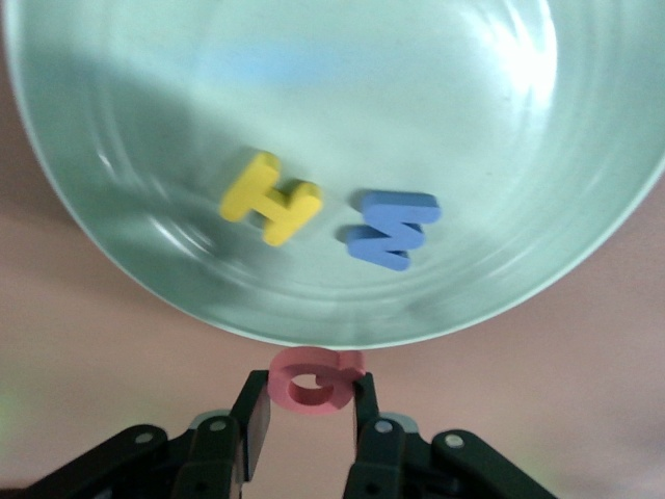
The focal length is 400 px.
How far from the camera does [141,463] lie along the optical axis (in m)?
0.101

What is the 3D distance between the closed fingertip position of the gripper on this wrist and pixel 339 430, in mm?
186

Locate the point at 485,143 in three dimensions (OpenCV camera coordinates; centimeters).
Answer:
(5.6, -4.1, 15.0)

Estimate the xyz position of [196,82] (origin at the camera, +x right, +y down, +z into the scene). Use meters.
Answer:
(-0.045, -0.055, 0.130)

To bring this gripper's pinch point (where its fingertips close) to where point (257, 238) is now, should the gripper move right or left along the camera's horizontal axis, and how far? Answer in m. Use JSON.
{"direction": "left", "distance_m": 0.024}

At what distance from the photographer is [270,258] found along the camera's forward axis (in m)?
0.181

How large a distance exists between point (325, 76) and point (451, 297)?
11.5 cm

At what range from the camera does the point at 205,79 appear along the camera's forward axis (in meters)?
0.129

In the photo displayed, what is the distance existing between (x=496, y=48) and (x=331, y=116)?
5.7cm

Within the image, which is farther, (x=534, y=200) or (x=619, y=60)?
(x=534, y=200)

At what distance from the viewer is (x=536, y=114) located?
143 mm

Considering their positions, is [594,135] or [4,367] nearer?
[594,135]

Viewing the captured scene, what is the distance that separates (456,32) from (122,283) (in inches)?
7.15

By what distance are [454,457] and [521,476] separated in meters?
0.016

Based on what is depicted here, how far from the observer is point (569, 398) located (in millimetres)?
313

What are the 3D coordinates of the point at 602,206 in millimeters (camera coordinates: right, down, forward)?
(100, -18, 150)

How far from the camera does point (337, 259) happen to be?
7.28 inches

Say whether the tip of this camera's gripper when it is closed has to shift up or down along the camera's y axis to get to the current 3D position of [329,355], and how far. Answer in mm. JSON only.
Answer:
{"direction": "up", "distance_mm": 25}

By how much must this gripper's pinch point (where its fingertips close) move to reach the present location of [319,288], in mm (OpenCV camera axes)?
(3, -46, 29)

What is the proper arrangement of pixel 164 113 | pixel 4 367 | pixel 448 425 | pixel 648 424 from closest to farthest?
pixel 164 113 → pixel 4 367 → pixel 448 425 → pixel 648 424

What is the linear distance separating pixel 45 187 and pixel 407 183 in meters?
0.144

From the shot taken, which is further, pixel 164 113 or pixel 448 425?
pixel 448 425

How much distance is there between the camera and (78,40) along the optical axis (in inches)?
4.38

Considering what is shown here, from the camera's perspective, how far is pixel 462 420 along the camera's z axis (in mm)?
329

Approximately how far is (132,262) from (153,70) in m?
0.070

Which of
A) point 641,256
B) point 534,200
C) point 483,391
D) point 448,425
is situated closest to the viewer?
point 534,200

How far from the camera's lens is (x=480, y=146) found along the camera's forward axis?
151mm
